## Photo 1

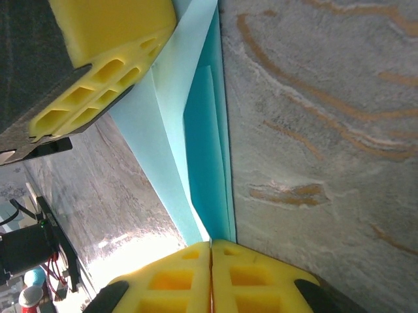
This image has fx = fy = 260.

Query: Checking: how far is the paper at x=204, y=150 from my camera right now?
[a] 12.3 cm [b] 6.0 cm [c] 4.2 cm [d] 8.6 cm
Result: [d]
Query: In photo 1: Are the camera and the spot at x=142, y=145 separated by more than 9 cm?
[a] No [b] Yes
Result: [b]
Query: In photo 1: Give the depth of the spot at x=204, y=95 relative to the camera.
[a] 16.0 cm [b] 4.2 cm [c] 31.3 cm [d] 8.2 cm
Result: [d]
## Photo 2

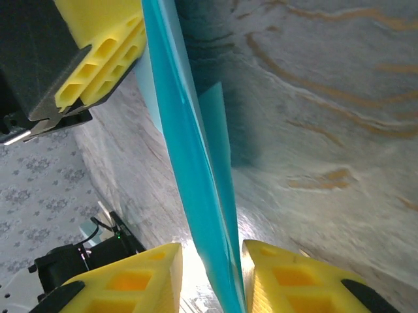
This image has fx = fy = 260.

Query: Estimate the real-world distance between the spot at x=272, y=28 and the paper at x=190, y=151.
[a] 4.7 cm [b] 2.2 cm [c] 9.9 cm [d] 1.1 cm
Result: [a]
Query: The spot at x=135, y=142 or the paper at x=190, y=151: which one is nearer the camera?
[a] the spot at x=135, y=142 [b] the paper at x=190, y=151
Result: [b]
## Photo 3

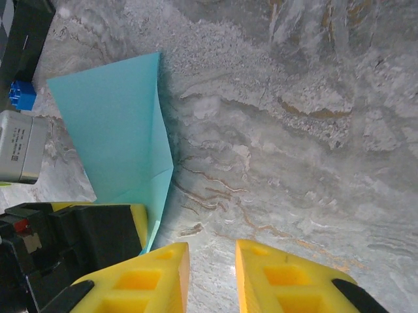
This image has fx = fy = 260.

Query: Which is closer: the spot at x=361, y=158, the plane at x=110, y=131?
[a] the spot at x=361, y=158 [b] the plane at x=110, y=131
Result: [a]
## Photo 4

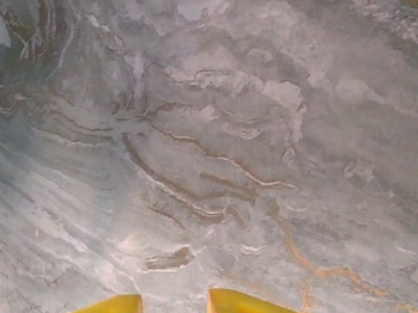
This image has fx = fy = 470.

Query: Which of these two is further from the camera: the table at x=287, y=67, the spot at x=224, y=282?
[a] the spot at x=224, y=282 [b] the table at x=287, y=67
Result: [a]
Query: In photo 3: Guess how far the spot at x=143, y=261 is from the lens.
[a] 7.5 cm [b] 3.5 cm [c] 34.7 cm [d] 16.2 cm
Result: [a]
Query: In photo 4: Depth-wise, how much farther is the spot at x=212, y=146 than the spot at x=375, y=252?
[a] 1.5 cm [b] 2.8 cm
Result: [b]
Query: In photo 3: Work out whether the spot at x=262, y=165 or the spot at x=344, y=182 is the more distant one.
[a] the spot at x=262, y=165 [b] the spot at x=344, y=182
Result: [a]
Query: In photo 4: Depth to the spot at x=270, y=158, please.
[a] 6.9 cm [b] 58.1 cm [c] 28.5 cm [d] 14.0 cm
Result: [d]
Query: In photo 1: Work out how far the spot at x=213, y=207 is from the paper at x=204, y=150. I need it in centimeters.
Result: 2.0 cm.
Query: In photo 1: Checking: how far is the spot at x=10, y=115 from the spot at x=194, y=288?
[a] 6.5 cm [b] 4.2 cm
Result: [a]
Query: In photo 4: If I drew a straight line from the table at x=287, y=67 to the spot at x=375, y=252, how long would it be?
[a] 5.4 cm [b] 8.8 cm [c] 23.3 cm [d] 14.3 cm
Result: [a]
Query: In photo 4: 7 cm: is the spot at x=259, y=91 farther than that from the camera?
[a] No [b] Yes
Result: [b]
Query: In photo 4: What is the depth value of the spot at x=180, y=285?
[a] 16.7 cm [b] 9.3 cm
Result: [a]
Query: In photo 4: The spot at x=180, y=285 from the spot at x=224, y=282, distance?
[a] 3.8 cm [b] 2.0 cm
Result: [b]
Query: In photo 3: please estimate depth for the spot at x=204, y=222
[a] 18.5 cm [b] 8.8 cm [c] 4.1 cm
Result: [a]
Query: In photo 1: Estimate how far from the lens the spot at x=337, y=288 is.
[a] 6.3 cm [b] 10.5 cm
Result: [a]
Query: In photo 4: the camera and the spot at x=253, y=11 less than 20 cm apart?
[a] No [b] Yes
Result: [b]
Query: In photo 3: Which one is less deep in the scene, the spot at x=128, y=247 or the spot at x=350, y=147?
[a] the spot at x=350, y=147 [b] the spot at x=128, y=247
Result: [a]
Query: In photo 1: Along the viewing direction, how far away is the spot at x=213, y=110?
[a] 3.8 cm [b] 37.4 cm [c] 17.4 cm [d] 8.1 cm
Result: [d]
